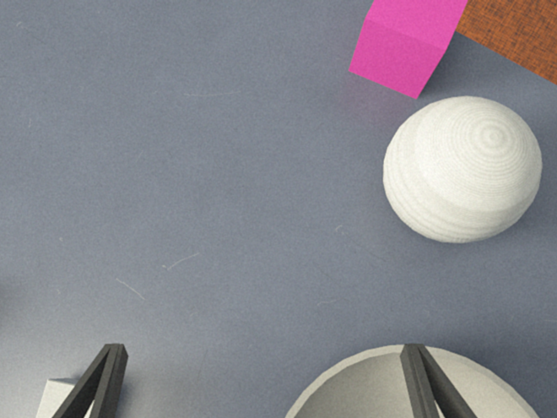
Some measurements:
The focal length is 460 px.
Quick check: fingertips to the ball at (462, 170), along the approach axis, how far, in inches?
3.3 in ahead.
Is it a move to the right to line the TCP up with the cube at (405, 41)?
Yes
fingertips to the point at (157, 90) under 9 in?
Yes
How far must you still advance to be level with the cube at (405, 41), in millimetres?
Roughly 167 mm ahead of the tips.
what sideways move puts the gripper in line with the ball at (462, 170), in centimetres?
Just about 7.9 cm to the right.
